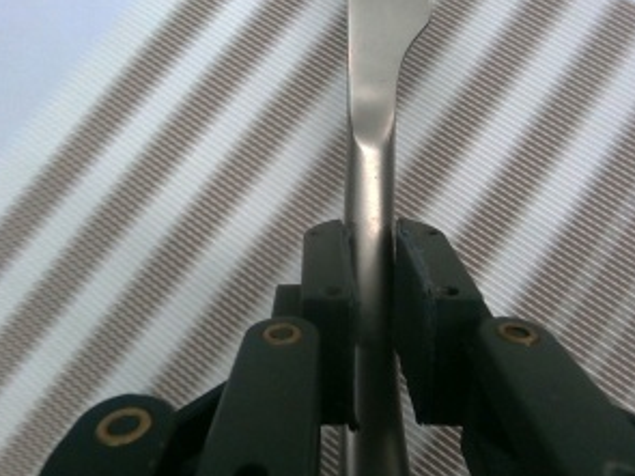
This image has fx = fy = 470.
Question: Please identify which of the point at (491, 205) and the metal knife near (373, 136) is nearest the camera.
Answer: That would be the metal knife near (373, 136).

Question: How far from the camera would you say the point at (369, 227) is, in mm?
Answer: I'd say 97mm.

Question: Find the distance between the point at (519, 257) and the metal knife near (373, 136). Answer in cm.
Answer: They're about 5.8cm apart.

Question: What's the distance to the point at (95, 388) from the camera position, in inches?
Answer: Depth: 5.1in.

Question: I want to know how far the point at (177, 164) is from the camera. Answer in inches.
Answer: I'd estimate 5.5in.

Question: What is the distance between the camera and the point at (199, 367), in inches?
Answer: Roughly 5.0in from the viewpoint.

